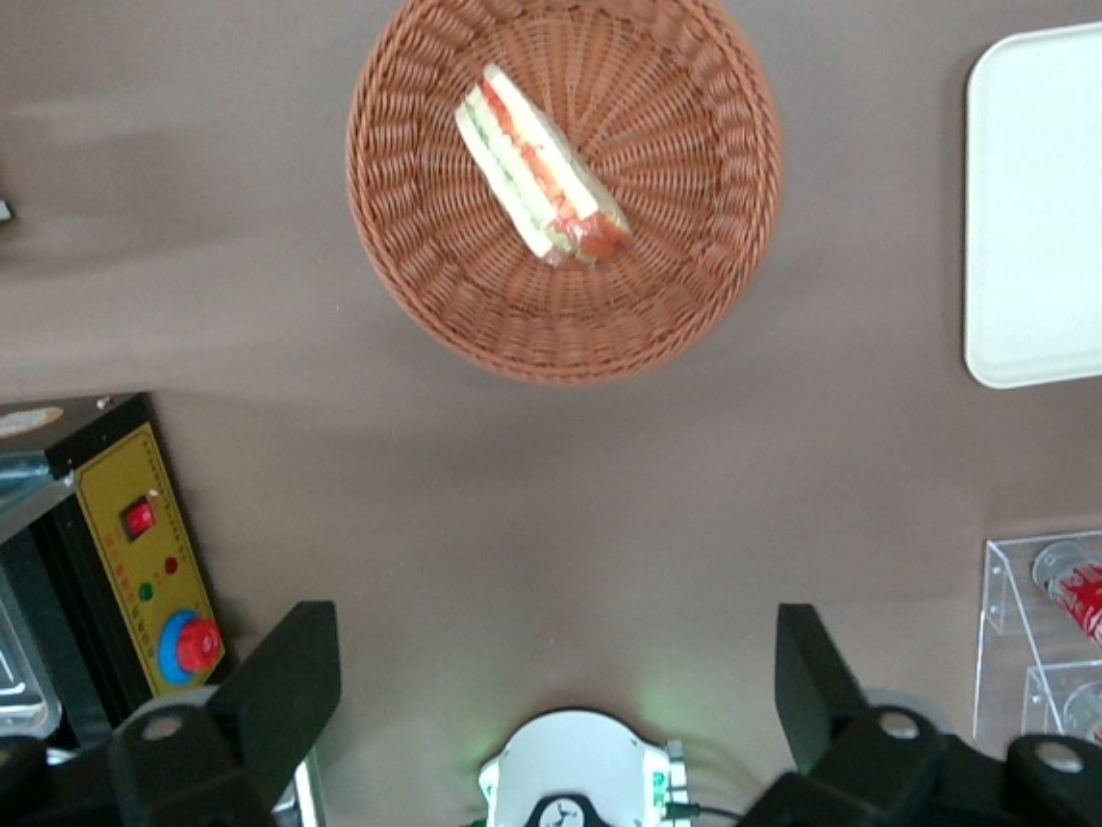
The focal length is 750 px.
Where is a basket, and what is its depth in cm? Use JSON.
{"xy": [610, 39], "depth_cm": 51.4}
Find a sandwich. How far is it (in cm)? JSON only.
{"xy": [564, 212], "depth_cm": 44.3}
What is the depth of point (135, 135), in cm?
54.4
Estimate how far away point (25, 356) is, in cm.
60.0
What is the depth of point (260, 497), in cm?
64.4
